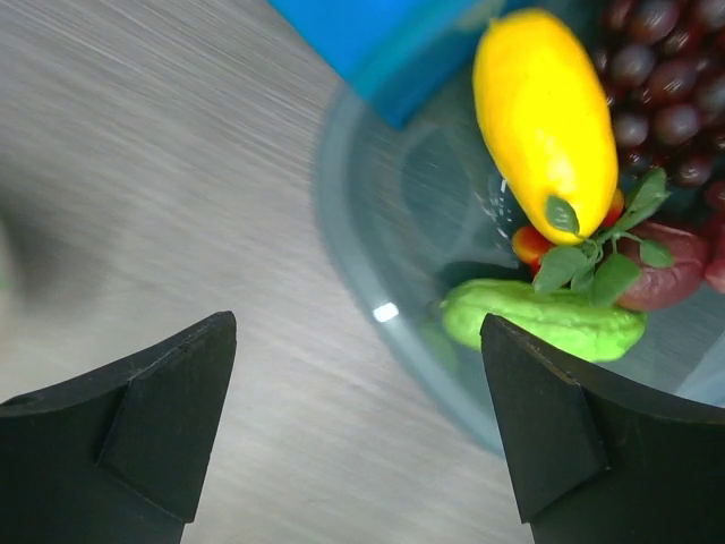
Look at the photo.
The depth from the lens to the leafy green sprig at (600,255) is 23.7 cm.
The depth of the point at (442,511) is 34.3 cm.
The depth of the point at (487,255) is 29.4 cm.
